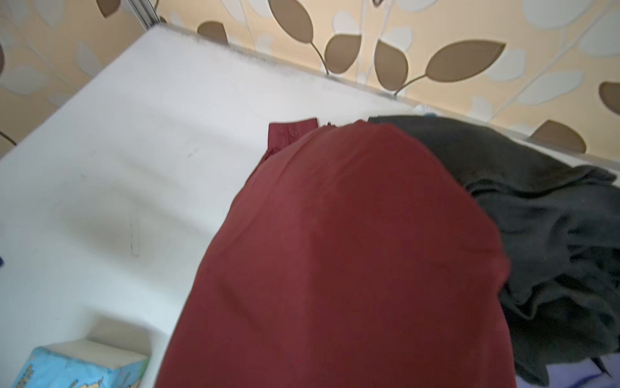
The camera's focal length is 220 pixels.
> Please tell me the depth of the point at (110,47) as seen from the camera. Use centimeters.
57.3 cm
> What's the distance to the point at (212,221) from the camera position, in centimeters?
35.2 cm
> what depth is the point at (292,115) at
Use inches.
17.5 in
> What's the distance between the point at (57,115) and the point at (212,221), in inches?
16.4 in
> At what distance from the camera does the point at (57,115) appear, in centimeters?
44.2 cm
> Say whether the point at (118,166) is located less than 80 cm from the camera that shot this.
Yes
